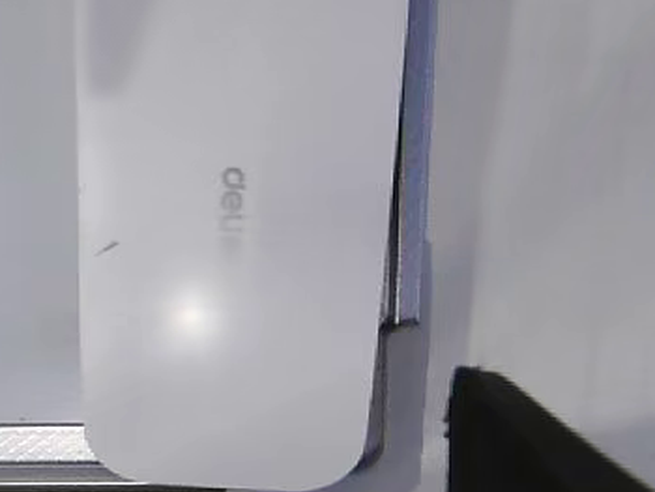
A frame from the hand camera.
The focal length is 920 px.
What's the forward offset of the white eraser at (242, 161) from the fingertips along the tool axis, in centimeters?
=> Roughly 6.6 centimeters ahead of the tips.
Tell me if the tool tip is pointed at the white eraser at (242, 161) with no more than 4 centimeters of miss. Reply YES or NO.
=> YES.
